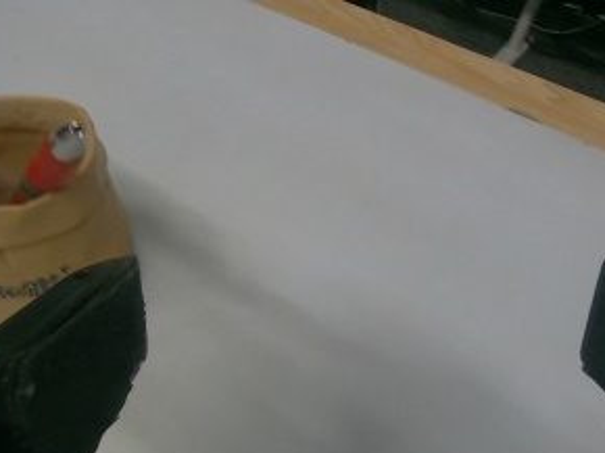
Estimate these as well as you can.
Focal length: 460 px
Let me know the length of the red pen @ (57, 157). In meters, please. Just the number.

0.031

What is the distance between the camera and the red pen @ (57, 157), in meters? Just the number.

0.155

